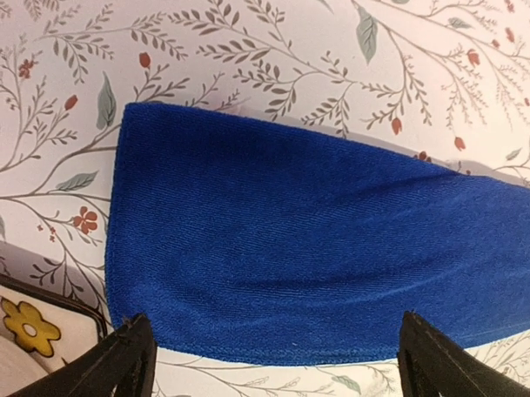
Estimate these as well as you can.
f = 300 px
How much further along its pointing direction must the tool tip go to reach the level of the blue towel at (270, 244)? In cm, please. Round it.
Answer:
approximately 7 cm
